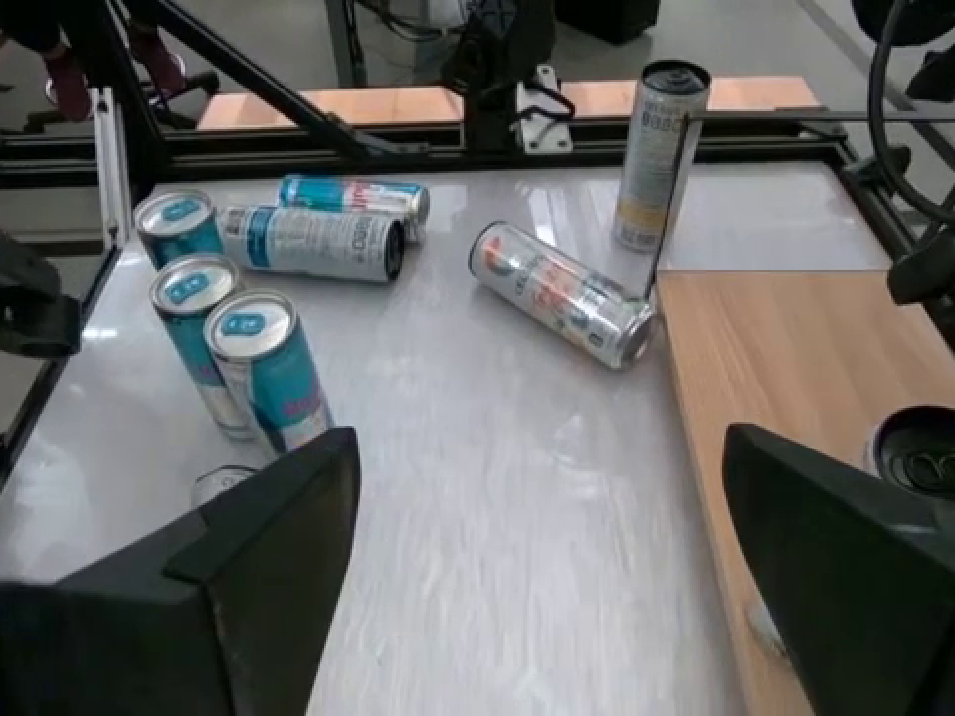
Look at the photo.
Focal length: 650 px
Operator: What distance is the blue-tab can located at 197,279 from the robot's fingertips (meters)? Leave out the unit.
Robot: 0.337
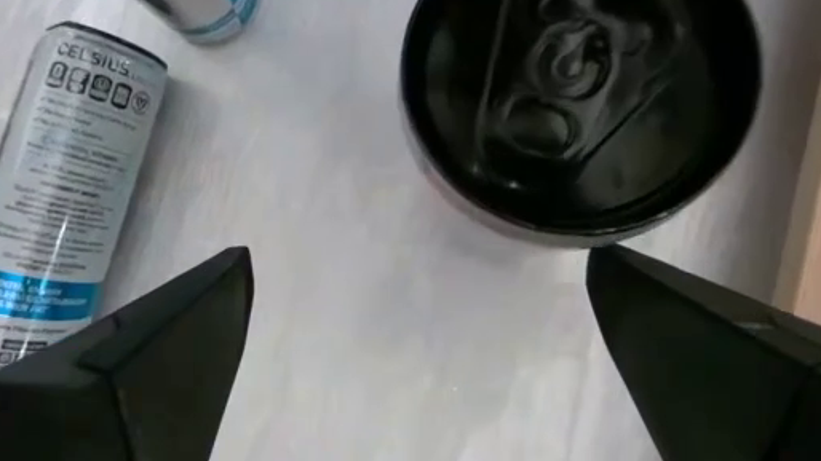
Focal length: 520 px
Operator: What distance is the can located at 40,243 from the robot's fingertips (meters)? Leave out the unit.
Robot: 0.175
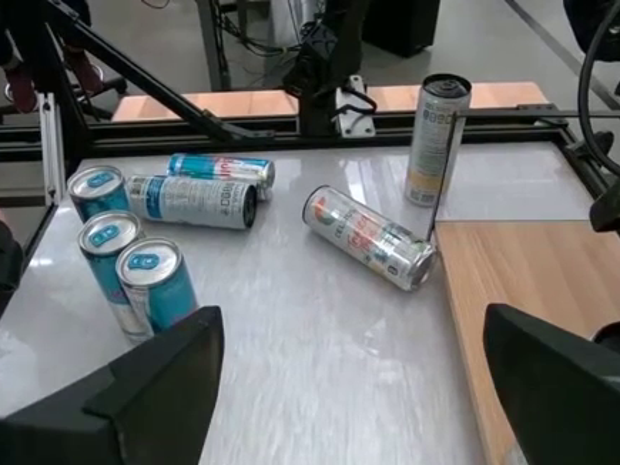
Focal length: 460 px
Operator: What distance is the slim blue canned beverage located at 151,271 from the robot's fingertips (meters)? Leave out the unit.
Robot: 0.287
